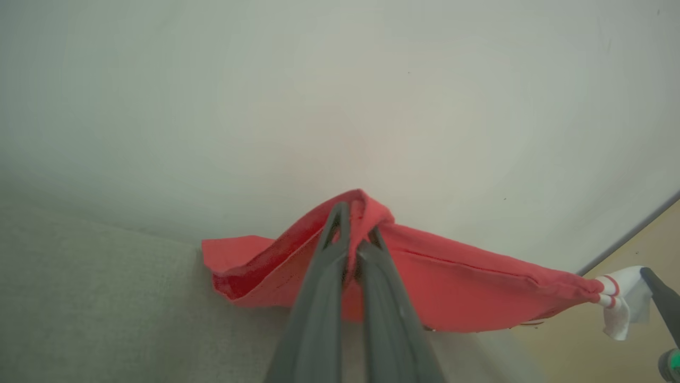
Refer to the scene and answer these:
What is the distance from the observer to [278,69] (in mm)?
279

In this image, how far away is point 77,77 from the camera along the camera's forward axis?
224mm

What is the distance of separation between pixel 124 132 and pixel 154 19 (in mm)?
117

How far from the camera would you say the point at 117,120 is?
25.3cm

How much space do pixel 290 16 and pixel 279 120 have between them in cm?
10.7

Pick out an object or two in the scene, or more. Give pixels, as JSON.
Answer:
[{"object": "garment", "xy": [457, 287]}, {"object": "beige floor", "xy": [627, 351]}]

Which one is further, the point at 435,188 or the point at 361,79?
the point at 435,188

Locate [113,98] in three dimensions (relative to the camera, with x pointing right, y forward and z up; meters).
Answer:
(-0.223, 0.243, 0.102)

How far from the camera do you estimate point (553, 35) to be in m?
0.366

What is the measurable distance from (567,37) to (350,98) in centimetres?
37.1

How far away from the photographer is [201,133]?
28.7 cm

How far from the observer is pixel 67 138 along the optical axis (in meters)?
0.246

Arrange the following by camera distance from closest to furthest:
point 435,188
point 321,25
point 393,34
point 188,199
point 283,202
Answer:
point 321,25
point 393,34
point 188,199
point 283,202
point 435,188

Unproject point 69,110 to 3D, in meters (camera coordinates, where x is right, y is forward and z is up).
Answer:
(-0.264, 0.235, 0.089)

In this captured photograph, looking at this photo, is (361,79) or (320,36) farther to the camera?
(361,79)

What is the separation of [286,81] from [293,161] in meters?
0.099

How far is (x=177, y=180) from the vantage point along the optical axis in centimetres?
30.5

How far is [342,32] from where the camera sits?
0.916 feet
